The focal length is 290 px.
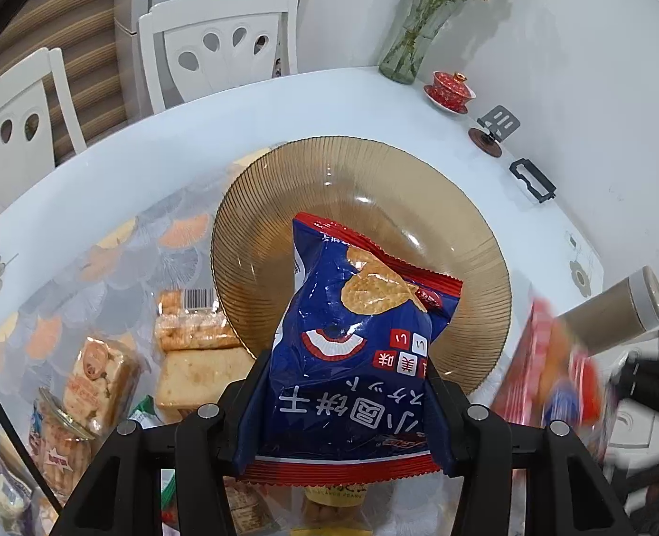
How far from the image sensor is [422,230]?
0.313 m

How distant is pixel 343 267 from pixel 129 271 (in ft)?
0.759

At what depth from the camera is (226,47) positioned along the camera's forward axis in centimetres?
45.3

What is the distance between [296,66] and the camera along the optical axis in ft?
1.954

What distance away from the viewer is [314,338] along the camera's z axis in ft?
0.346

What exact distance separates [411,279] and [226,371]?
136mm

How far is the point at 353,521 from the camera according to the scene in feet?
0.547

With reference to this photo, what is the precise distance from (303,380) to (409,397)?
1.48 inches

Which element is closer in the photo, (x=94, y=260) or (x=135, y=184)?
(x=94, y=260)

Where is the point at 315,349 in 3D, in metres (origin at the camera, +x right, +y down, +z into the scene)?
(-0.005, 0.029, 0.102)

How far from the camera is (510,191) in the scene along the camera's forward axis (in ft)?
1.611

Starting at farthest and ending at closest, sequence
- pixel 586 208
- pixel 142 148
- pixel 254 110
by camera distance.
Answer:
pixel 586 208 → pixel 254 110 → pixel 142 148

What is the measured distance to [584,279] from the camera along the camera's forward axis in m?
0.439

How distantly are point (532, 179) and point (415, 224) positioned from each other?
470 millimetres

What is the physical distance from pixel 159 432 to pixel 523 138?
79.1cm

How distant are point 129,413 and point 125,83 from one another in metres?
1.168

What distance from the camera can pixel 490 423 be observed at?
64 mm

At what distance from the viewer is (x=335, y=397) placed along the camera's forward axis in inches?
3.70

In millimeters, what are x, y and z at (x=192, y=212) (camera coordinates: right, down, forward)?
(-147, -60, 287)

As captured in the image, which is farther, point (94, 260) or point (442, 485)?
point (94, 260)

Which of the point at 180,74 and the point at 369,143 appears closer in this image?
the point at 369,143

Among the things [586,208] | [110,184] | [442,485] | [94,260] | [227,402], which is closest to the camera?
[227,402]

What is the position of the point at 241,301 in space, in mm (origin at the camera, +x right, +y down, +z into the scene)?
(-67, 26, 216)
